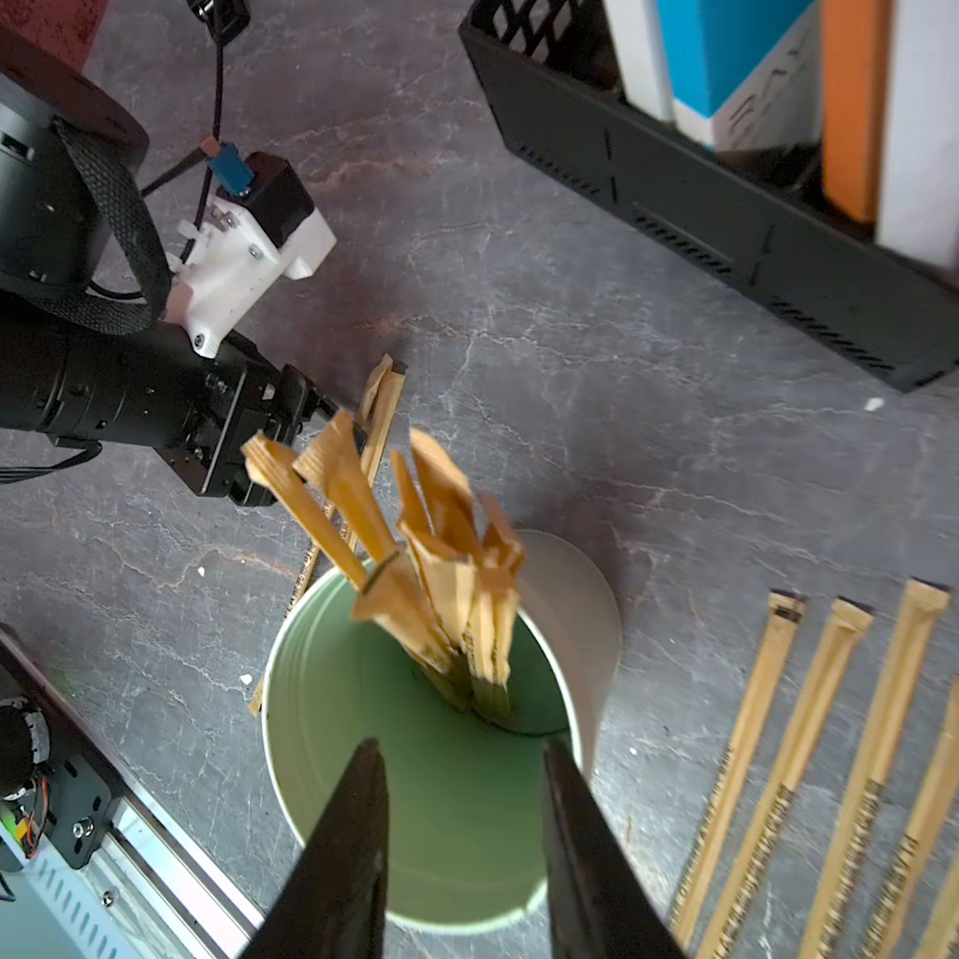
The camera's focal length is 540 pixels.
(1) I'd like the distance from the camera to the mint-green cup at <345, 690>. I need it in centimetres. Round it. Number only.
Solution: 22
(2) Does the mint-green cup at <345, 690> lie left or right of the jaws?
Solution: left
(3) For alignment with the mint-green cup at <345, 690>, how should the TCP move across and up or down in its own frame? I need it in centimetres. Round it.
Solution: 5 left, then 8 down
